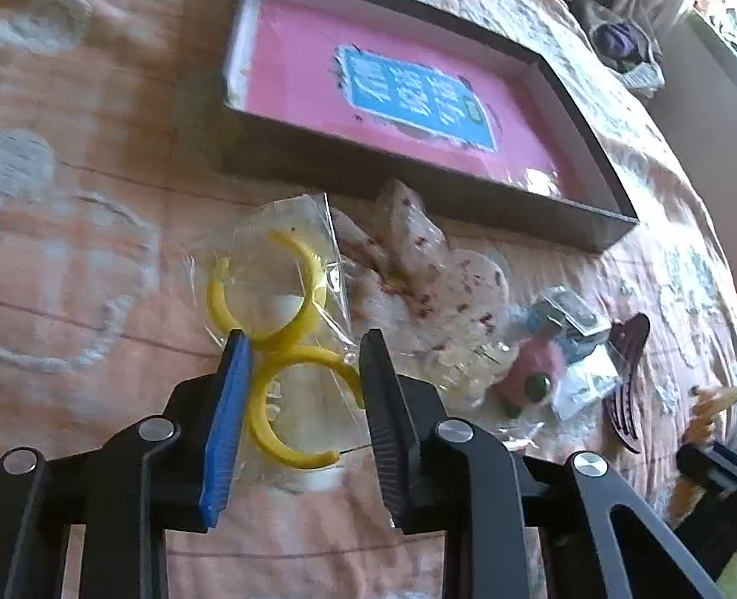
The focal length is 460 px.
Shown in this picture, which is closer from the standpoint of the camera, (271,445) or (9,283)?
(271,445)

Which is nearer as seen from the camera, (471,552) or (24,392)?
(471,552)

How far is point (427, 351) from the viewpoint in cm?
20.0

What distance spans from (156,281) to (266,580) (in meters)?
0.131

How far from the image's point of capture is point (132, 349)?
15.9 centimetres

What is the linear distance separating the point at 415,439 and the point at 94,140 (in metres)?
0.205

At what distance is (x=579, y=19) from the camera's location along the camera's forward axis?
130.4 cm

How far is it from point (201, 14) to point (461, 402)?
30.5 centimetres

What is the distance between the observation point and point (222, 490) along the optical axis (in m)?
0.074

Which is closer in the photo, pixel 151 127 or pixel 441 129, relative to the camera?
pixel 151 127

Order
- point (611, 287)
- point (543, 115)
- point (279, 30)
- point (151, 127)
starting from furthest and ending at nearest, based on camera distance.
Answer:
1. point (543, 115)
2. point (611, 287)
3. point (279, 30)
4. point (151, 127)

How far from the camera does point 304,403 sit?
12.6 centimetres

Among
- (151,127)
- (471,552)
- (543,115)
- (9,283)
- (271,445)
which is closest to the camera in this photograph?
(471,552)

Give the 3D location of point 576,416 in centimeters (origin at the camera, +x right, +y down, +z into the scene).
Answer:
(12.8, 7.4, 25.2)

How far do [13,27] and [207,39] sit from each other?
139 mm

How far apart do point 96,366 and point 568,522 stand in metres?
0.160

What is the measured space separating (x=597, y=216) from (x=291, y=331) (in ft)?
0.804

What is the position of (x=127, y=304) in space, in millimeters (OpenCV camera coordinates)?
(-95, 4, 164)

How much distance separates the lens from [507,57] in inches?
15.73

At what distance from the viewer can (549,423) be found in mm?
241

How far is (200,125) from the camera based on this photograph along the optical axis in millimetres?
219

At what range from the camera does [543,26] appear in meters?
0.589

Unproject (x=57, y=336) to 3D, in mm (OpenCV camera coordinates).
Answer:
(-117, 18, 145)
